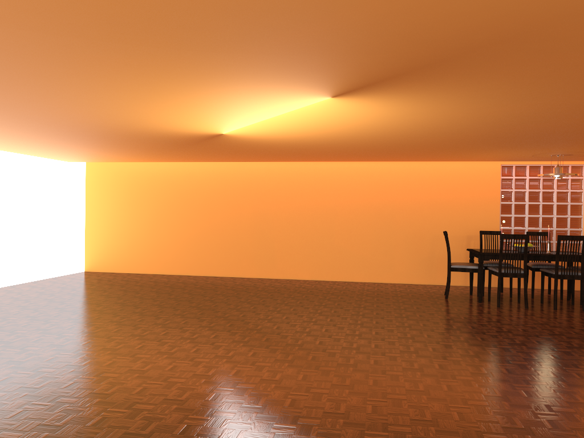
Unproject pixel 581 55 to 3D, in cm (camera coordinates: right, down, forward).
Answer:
(130, -73, 227)

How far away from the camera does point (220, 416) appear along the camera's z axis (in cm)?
245

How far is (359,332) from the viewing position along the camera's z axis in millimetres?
4221

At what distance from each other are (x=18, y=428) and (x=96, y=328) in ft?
6.58

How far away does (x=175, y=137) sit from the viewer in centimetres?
494

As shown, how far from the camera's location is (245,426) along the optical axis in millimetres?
2337

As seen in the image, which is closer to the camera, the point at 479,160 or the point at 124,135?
the point at 124,135

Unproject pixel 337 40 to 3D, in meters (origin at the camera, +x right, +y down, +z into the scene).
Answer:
(0.19, -0.75, 2.12)

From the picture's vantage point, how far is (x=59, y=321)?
176 inches

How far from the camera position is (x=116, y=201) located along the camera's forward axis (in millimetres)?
8045

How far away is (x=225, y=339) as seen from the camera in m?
3.94

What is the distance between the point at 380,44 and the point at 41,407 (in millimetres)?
2367

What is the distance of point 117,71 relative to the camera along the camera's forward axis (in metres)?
2.63

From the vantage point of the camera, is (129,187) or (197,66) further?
(129,187)

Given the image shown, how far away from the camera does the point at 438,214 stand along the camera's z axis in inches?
283

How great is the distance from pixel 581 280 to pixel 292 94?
4.11 metres

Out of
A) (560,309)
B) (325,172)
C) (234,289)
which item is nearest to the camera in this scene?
(560,309)

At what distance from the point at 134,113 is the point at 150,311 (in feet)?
6.89

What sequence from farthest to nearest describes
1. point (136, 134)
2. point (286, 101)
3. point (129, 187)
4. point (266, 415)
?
point (129, 187) > point (136, 134) > point (286, 101) > point (266, 415)

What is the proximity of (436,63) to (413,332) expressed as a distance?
254cm

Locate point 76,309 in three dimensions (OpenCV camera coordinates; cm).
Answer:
(-213, 90, 500)

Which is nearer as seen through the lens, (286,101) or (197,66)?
(197,66)

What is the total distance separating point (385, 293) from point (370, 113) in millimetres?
3257
